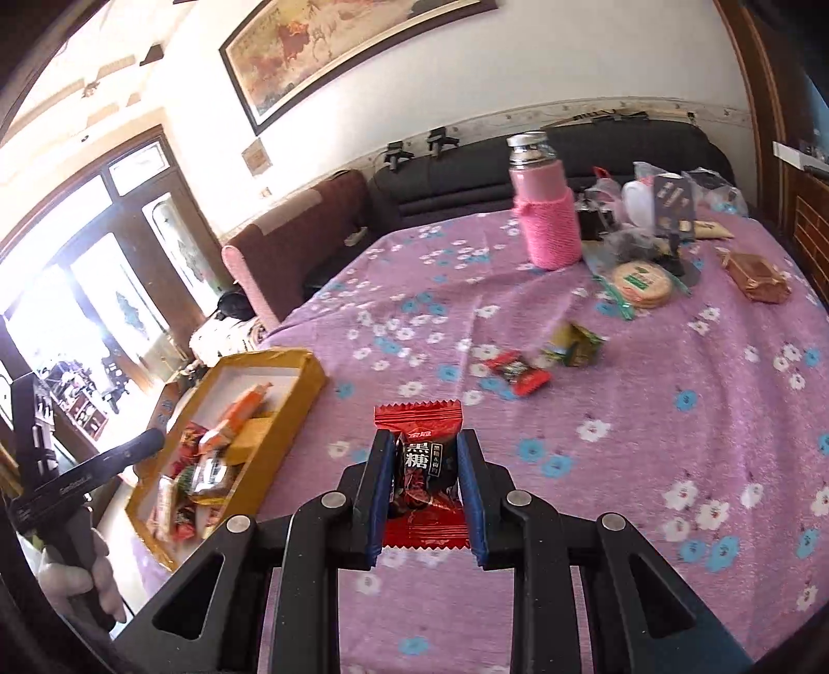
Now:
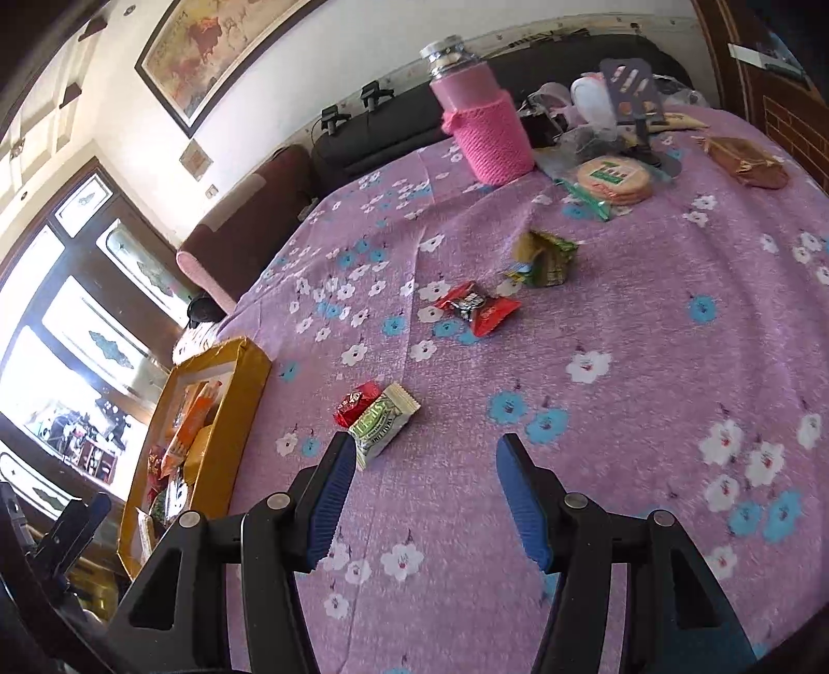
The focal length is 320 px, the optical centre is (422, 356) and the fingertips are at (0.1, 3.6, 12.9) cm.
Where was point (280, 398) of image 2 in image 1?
[334, 411]
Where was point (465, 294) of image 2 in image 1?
[511, 360]
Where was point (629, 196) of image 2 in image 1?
[651, 301]
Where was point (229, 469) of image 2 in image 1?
[274, 461]
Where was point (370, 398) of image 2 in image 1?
[425, 427]
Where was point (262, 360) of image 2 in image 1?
[320, 374]
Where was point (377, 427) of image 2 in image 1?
[430, 448]
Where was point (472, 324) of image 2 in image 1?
[514, 385]
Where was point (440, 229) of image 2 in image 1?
[495, 300]
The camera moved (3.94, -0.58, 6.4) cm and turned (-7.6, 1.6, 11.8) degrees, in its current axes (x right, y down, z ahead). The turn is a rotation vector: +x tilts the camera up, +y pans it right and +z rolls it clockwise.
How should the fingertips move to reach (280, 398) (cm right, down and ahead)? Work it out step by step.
Same point in image 1: (334, 411)
Lens distortion: too large to triangulate
Depth by eye ~ 28.7 cm
Right of the camera ~ -13.9 cm
Down from the camera ~ 4.1 cm
From the fingertips = (right, down, depth) - fingertips = (-13.9, 4.1, 28.7) - (0.1, 3.6, 12.9) = (-14.0, 0.5, 15.8) cm
Between the fingers? no
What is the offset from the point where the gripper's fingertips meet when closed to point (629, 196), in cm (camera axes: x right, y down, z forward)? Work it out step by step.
Same point in image 1: (651, 301)
Lens distortion: too large to triangulate
Depth by eye ~ 20.7 cm
Right of the camera ~ 17.8 cm
Down from the camera ~ -13.8 cm
From the fingertips = (right, down, depth) - fingertips = (17.8, -13.8, 20.7) - (0.1, 3.6, 12.9) = (17.7, -17.4, 7.8) cm
Between the fingers? no
